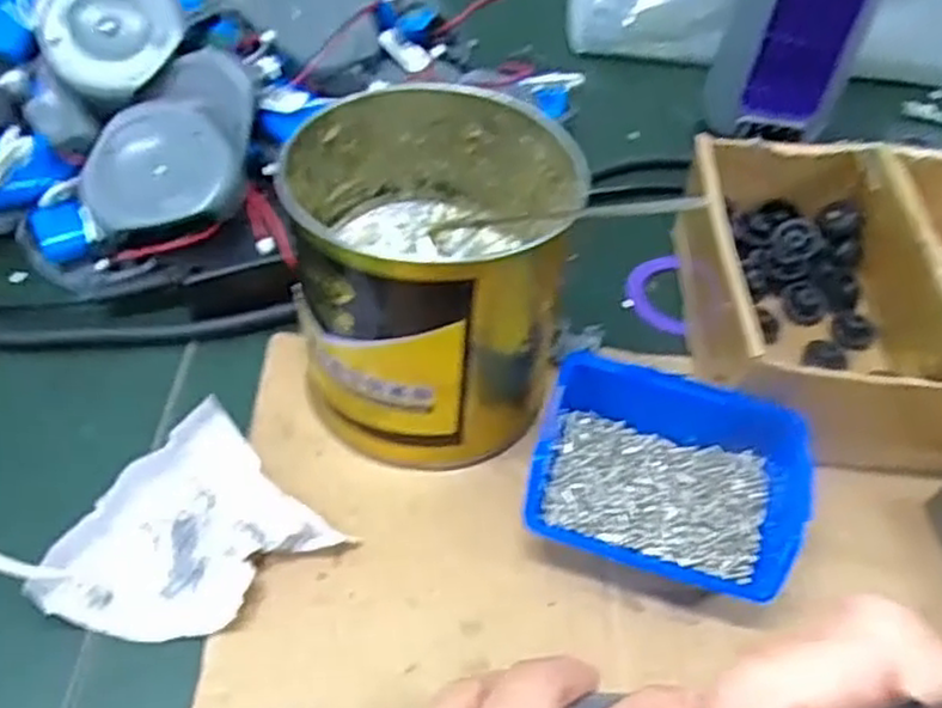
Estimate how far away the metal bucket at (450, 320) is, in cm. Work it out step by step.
Edge pixels: (430, 84), (430, 470)
Physical size ~ 17.3 cm
Apparent size = 470 - 84 = 386 px
Focal length ~ 860 px
Distance from the camera = focal length * physical size / apparent size = 860 * 17.3 / 386 = 38.5 cm
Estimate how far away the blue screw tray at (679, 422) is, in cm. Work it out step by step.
Edge pixels: (536, 436), (810, 517)
Physical size ~ 12.4 cm
Apparent size = sqrt((810 - 536)**2 + (517 - 436)**2) = 286 px
Distance from the camera = focal length * physical size / apparent size = 860 * 12.4 / 286 = 37.3 cm
